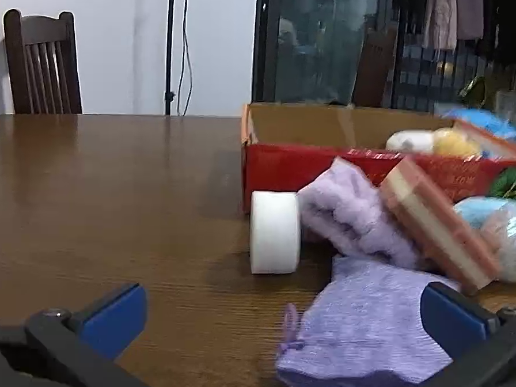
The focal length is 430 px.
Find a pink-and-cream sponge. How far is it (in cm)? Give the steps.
Pixel: (440, 231)
Opposite edges: (417, 246), (455, 212)
Apparent size = √((455 − 417)² + (246 − 212)²) = 51 px
Actual size ≈ 3.4 cm
Distance = focal length × actual size ÷ apparent size = 430 × 3.4 ÷ 51 = 28.7 cm
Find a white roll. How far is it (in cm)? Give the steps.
Pixel: (276, 232)
Opposite edges: (275, 192), (275, 274)
Apparent size = 274 − 192 = 82 px
Actual size ≈ 5.7 cm
Distance = focal length × actual size ÷ apparent size = 430 × 5.7 ÷ 82 = 29.9 cm
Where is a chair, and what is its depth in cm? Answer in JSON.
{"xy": [42, 64], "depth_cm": 96.0}
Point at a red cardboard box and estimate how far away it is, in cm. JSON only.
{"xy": [287, 171], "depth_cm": 39.5}
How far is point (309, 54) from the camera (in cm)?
215.7
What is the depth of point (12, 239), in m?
0.320
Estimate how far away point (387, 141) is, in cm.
56.8
